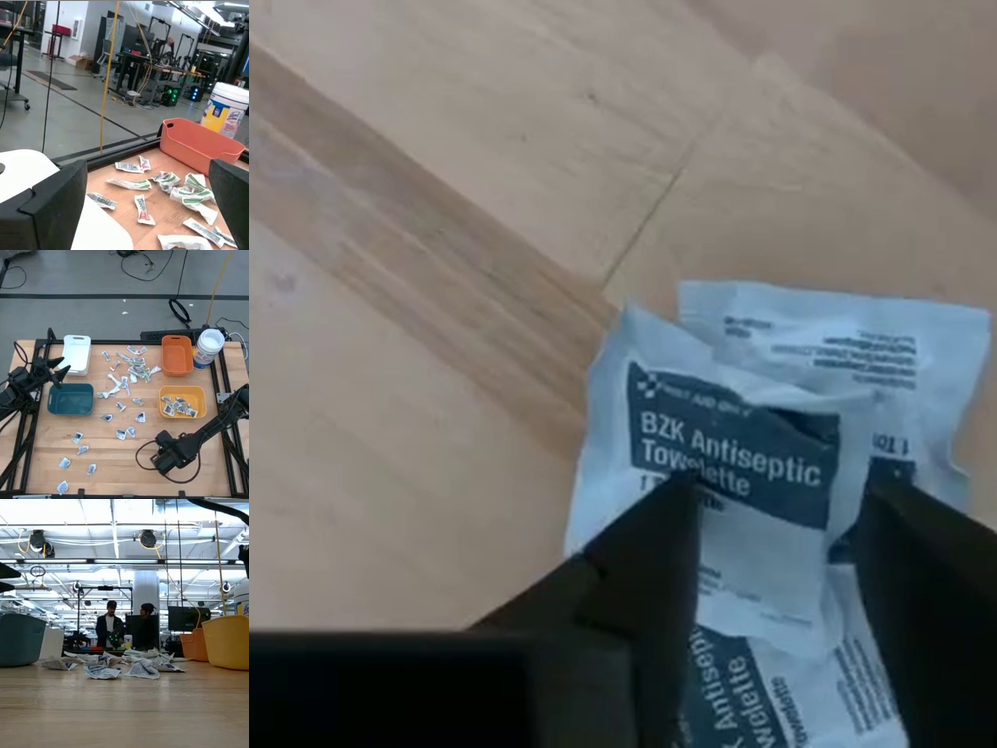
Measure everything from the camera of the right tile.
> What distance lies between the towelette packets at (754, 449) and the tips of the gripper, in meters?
0.011 m.
